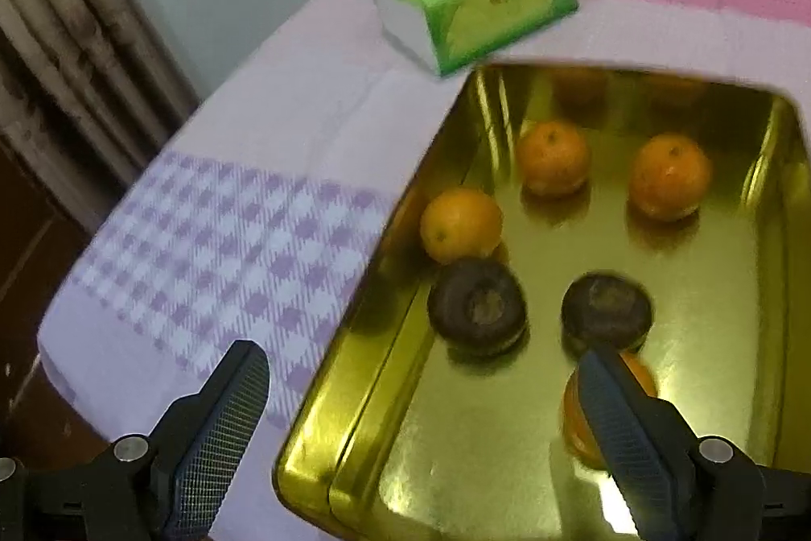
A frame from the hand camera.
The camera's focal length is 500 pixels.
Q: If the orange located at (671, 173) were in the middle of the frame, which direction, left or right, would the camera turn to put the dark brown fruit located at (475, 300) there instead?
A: left
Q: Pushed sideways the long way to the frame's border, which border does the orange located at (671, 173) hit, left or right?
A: left
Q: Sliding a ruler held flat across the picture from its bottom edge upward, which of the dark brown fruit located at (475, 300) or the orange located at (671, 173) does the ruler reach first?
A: the dark brown fruit
